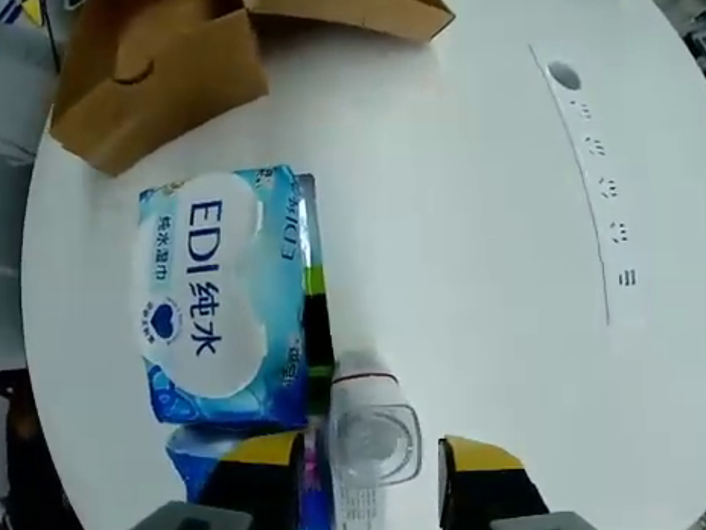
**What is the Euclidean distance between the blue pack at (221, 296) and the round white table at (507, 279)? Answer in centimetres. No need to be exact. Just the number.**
18

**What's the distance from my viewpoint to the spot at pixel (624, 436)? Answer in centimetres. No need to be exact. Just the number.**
19

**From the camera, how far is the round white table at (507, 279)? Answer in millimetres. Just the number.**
209

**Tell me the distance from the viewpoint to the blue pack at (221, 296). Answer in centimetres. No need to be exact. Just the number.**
14

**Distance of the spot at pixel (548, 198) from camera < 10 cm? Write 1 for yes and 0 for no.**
0

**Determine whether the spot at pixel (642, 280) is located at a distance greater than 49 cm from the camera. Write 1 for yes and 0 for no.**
0

